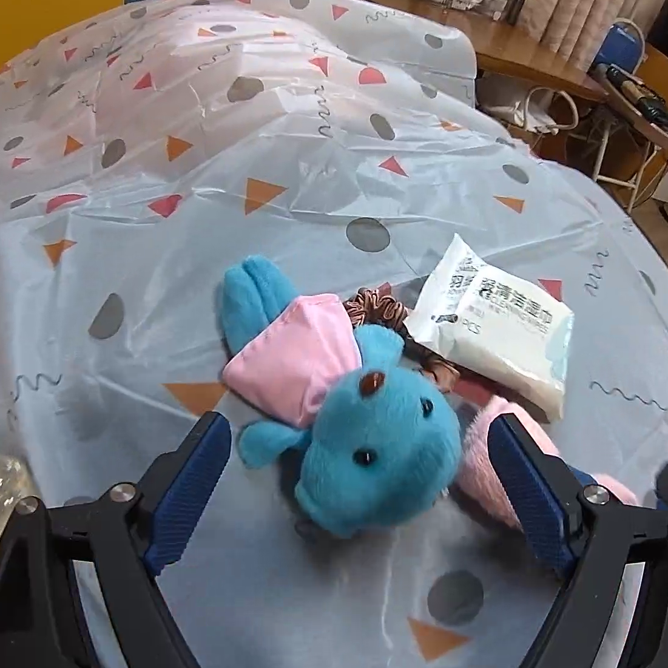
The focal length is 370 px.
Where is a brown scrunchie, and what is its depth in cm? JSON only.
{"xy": [369, 306], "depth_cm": 20.9}
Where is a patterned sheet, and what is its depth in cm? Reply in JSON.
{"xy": [65, 215], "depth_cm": 21.7}
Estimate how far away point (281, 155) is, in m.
0.246
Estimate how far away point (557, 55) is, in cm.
79.8
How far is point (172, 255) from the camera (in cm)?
20.5
